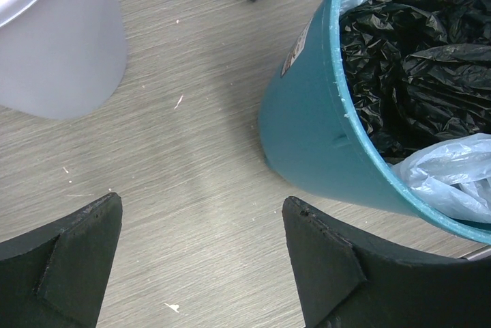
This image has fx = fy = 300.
the trash bag at pixel (418, 49) left/right of gripper	right
the trash bin at pixel (28, 54) distance (gripper tips)	167 mm
